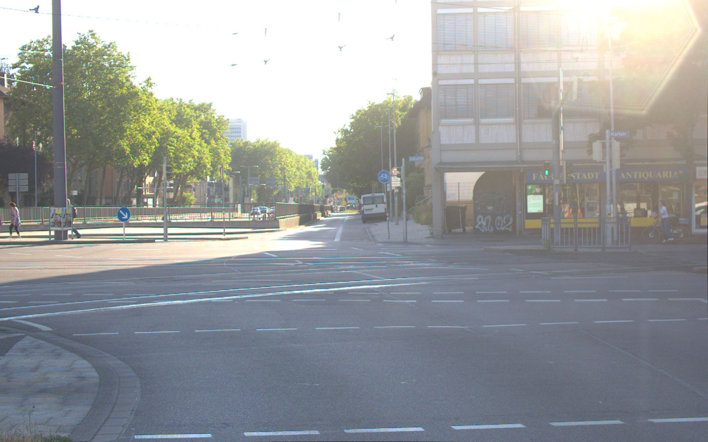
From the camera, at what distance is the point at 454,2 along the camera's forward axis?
55.2 m

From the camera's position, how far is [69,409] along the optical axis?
928 centimetres

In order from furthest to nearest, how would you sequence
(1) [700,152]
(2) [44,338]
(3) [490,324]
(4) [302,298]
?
(1) [700,152], (4) [302,298], (3) [490,324], (2) [44,338]

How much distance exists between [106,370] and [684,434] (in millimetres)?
5344

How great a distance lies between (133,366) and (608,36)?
45696 mm

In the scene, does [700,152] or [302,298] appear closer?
[302,298]

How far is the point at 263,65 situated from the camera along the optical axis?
34.3 metres

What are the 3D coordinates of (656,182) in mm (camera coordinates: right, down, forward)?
(14694, -1647, 60974)

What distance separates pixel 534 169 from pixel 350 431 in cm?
4564

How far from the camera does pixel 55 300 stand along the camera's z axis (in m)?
19.8

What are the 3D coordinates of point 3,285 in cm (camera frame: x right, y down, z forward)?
(-659, 130, 2389)

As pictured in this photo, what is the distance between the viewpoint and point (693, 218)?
48.1 metres

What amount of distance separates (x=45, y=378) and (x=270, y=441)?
3.52 meters

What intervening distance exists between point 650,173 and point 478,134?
754cm

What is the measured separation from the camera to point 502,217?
58.3 metres

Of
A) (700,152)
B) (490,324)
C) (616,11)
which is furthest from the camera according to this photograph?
(616,11)

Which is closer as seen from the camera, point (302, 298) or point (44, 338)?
point (44, 338)

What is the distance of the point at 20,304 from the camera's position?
19.0m

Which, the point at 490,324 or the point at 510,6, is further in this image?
the point at 510,6

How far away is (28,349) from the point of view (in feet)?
42.4

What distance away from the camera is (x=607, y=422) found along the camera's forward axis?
8.81 meters

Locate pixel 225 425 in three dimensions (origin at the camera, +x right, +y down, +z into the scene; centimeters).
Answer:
(-86, 142, 863)

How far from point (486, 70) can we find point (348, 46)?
2475 cm
